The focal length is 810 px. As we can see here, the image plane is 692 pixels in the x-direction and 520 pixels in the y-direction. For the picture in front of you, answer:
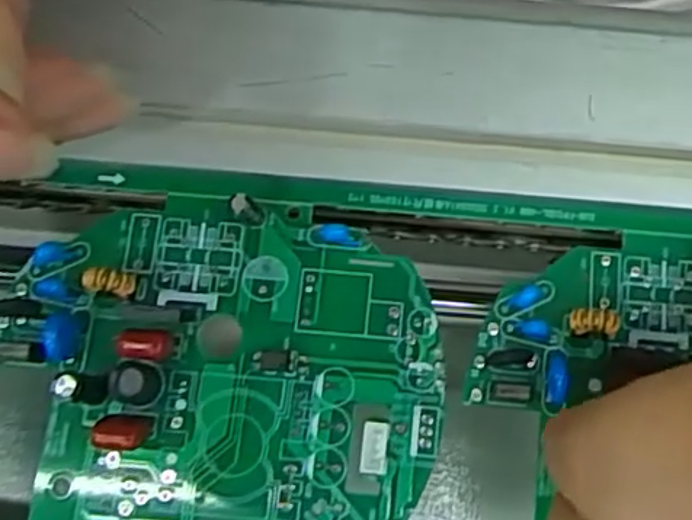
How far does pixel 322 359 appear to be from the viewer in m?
0.181

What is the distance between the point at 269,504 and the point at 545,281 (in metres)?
0.078

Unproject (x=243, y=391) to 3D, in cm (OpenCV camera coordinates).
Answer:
(-2.2, 2.9, 18.0)

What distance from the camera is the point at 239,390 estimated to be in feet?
0.593

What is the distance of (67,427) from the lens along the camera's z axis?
18.1 centimetres

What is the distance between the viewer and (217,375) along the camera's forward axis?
7.16 inches

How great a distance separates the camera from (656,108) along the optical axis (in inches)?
6.97

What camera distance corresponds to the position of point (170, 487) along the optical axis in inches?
6.99

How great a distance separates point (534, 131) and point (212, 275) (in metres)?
0.079

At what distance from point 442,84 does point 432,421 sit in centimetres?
7.5

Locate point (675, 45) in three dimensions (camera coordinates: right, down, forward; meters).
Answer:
(0.075, -0.049, 0.179)

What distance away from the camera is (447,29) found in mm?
185

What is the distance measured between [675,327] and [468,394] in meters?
0.049

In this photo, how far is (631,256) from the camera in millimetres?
182

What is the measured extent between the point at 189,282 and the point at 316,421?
43 mm

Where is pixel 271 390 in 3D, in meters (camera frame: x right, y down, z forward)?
(-0.016, 0.028, 0.180)

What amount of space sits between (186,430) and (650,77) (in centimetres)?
12.9

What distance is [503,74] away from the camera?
182 mm
